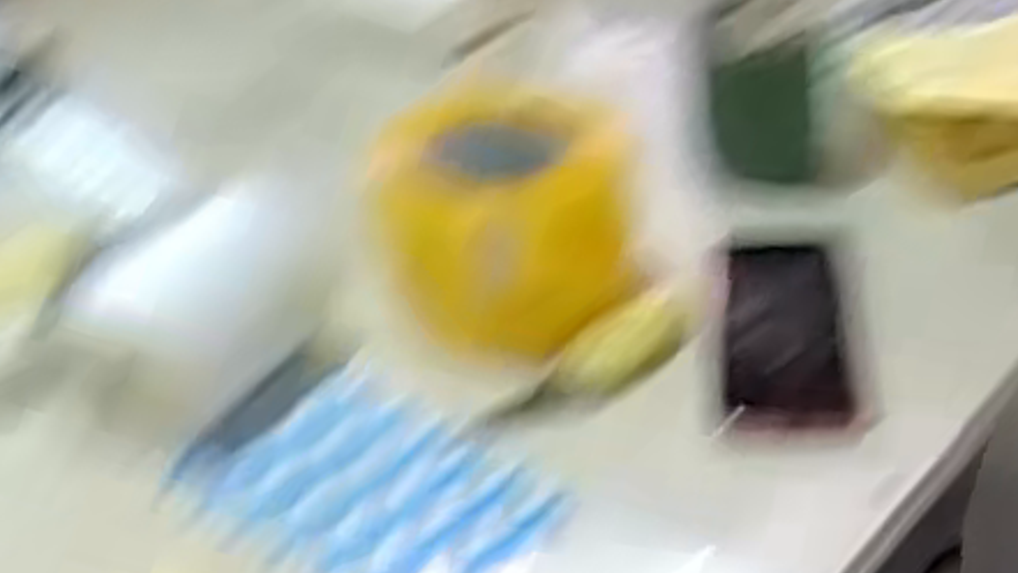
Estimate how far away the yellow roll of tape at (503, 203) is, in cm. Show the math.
Endpoints: (503, 82), (503, 356)
Physical size ≈ 14.8 cm
Size in pixels = 356 - 82 = 274 px
Focal length ≈ 1500 px
Depth = focal length · physical size / size in pixels = 1500 · 14.8 / 274 = 81.0 cm
